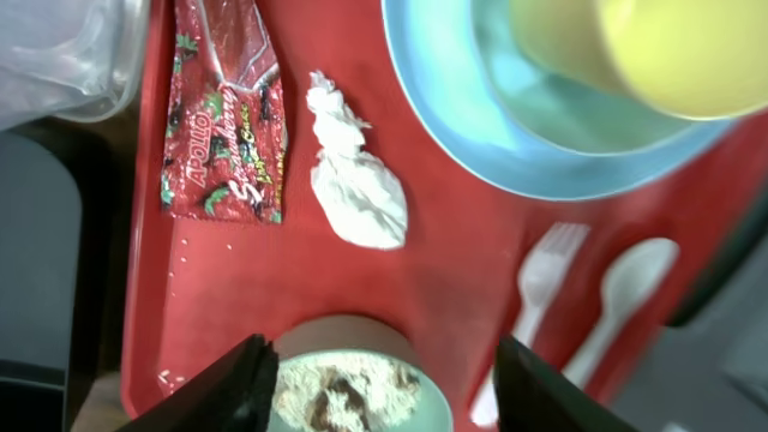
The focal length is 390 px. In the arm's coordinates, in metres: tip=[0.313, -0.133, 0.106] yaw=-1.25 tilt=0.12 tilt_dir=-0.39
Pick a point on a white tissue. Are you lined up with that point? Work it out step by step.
White tissue: pixel (355, 186)
Where the gripper would land: (368, 224)
Offset right in the image ≈ -0.006 m
Offset up in the image ≈ 0.014 m
Image right, in the arm's axes = (cos(yaw), sin(yaw)) = (cos(-1.25), sin(-1.25)) = (0.315, -0.949)
Image up, in the arm's axes = (-sin(yaw), cos(yaw)) = (0.949, 0.315)
Move = offset right × image right + offset up × image up = -0.006 × (0.315, -0.949) + 0.014 × (0.949, 0.315) = (0.011, 0.010) m
Goal = tip + move = (0.313, -0.133) + (0.011, 0.010) = (0.324, -0.123) m
Length of the move = √(0.011² + 0.010²) = 0.015 m
Lined up (within 0.02 m)? 0.015 < 0.02, so yes
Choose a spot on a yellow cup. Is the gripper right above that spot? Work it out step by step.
Yellow cup: pixel (593, 37)
Where the gripper would land: (368, 224)
Offset right in the image ≈ 0.056 m
Offset up in the image ≈ 0.073 m
Image right, in the arm's axes = (cos(yaw), sin(yaw)) = (cos(-1.25), sin(-1.25)) = (0.315, -0.949)
Image up, in the arm's axes = (-sin(yaw), cos(yaw)) = (0.949, 0.315)
Move = offset right × image right + offset up × image up = 0.056 × (0.315, -0.949) + 0.073 × (0.949, 0.315) = (0.087, -0.030) m
Goal = tip + move = (0.313, -0.133) + (0.087, -0.030) = (0.400, -0.163) m
Length of the move = √(0.087² + (-0.030)²) = 0.092 m
Lined up (within 0.02 m)? 0.092 ≥ 0.02, so no
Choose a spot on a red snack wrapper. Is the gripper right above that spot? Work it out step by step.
Red snack wrapper: pixel (225, 131)
Where the gripper would land: (368, 224)
Offset right in the image ≈ -0.068 m
Offset up in the image ≈ 0.036 m
Image right, in the arm's axes = (cos(yaw), sin(yaw)) = (cos(-1.25), sin(-1.25)) = (0.315, -0.949)
Image up, in the arm's axes = (-sin(yaw), cos(yaw)) = (0.949, 0.315)
Move = offset right × image right + offset up × image up = -0.068 × (0.315, -0.949) + 0.036 × (0.949, 0.315) = (0.013, 0.076) m
Goal = tip + move = (0.313, -0.133) + (0.013, 0.076) = (0.326, -0.057) m
Length of the move = √(0.013² + 0.076²) = 0.077 m
Lined up (within 0.02 m)? 0.077 ≥ 0.02, so no
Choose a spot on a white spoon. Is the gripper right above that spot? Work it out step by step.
White spoon: pixel (636, 274)
Where the gripper would land: (368, 224)
Offset right in the image ≈ 0.157 m
Offset up in the image ≈ -0.045 m
Image right, in the arm's axes = (cos(yaw), sin(yaw)) = (cos(-1.25), sin(-1.25)) = (0.315, -0.949)
Image up, in the arm's axes = (-sin(yaw), cos(yaw)) = (0.949, 0.315)
Move = offset right × image right + offset up × image up = 0.157 × (0.315, -0.949) + (-0.045) × (0.949, 0.315) = (0.007, -0.163) m
Goal = tip + move = (0.313, -0.133) + (0.007, -0.163) = (0.320, -0.296) m
Length of the move = √(0.007² + (-0.163)²) = 0.163 m
Lined up (within 0.02 m)? 0.163 ≥ 0.02, so no
